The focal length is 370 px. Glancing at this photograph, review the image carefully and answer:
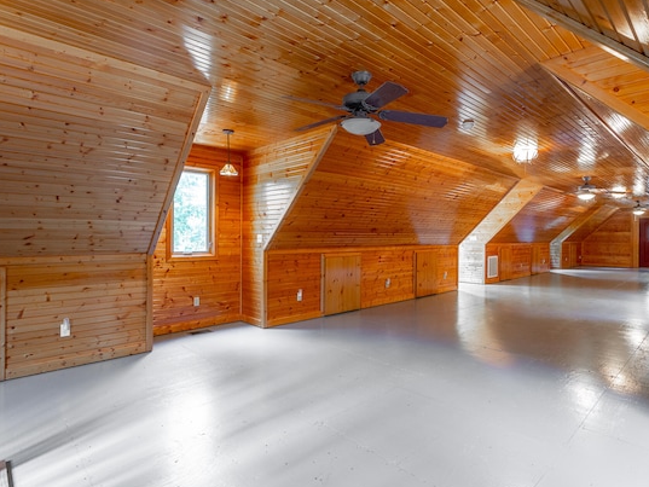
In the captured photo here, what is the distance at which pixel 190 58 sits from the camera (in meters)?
2.81

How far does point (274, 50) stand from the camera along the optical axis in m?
2.69

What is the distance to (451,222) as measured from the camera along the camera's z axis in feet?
26.2

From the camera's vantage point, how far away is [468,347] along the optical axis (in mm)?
4551

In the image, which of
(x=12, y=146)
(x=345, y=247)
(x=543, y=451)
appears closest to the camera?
(x=543, y=451)

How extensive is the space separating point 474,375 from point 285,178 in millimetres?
3344

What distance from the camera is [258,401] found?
3.17 meters

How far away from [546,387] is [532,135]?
311 centimetres

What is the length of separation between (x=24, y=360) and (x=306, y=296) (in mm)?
3571

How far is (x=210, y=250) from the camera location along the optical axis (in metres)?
5.81

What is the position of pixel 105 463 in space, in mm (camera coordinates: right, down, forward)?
(-1348, 1362, 2370)

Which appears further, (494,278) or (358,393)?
(494,278)

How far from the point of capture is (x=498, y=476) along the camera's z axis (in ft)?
6.91

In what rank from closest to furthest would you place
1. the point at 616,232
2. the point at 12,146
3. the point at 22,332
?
the point at 12,146 < the point at 22,332 < the point at 616,232

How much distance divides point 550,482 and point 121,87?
399 cm

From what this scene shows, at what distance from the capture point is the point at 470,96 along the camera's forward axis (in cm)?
342

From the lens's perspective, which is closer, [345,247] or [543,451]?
[543,451]

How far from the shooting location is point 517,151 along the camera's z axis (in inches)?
207

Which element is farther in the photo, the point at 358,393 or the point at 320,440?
the point at 358,393

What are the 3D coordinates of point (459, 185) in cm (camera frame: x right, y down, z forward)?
(253, -108, 665)

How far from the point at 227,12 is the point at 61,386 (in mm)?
3619

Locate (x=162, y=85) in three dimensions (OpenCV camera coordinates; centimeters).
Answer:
(-132, -130, 306)

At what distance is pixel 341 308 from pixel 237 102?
4122mm
